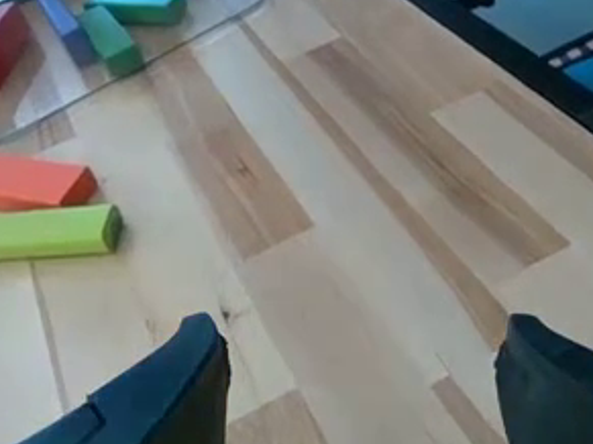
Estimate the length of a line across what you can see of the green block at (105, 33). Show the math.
True span ~ 4.8 cm
Endpoints: (87, 8), (133, 71)
Span in pixels = sqrt((133 - 87)**2 + (71 - 8)**2) = 78 px
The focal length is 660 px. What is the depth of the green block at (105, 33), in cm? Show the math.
Depth = focal length * true span / span in pixels = 660 * 4.8 / 78 = 40.6 cm
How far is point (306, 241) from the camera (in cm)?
30.8
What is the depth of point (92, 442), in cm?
6.5
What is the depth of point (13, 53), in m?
0.378
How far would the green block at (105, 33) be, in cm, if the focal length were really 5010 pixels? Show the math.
Depth = focal length * true span / span in pixels = 5010 * 4.8 / 78 = 308.3 cm
